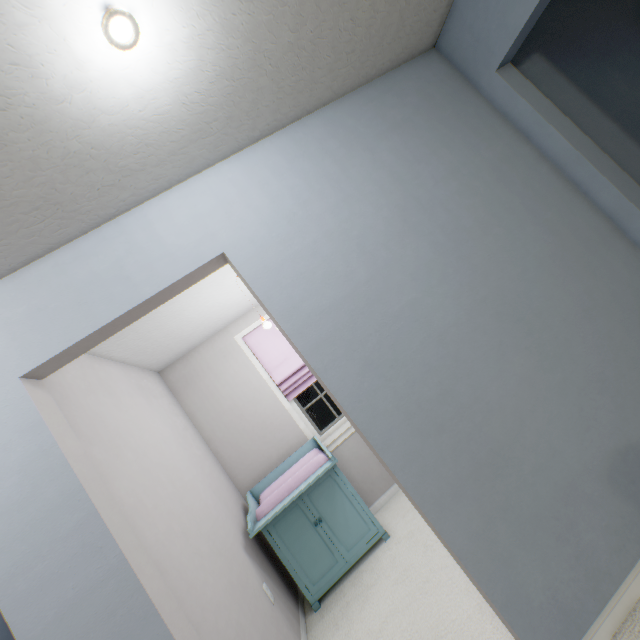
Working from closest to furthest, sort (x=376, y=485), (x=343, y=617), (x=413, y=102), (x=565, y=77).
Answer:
(x=413, y=102)
(x=565, y=77)
(x=343, y=617)
(x=376, y=485)

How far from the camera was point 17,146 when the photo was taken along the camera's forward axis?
3.15 ft

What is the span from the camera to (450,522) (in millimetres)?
1229

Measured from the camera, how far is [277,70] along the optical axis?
4.35 ft

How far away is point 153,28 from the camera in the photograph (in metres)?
0.94

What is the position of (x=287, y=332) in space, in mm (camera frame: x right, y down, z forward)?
(-138, 53, 1354)

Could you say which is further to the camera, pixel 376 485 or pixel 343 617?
pixel 376 485

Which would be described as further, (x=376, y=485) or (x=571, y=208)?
(x=376, y=485)

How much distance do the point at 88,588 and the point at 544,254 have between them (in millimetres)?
2304

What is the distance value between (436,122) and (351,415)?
5.27ft

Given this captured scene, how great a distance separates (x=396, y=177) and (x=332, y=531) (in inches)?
107

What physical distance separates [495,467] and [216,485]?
2284 mm

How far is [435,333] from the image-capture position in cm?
142

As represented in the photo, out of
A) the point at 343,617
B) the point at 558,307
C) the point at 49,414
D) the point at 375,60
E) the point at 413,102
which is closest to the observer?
the point at 49,414

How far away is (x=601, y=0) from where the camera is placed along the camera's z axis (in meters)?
2.16

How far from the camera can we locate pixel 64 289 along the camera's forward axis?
1.31 m

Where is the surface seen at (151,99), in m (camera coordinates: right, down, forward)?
(-0.58, -0.76, 1.10)

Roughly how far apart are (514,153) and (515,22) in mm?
567

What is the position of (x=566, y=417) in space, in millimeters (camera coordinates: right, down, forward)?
(1067, 422, 1385)

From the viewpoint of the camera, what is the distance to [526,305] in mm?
1506

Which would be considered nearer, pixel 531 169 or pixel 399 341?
pixel 399 341

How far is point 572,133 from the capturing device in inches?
64.9

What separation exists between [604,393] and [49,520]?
2256 mm
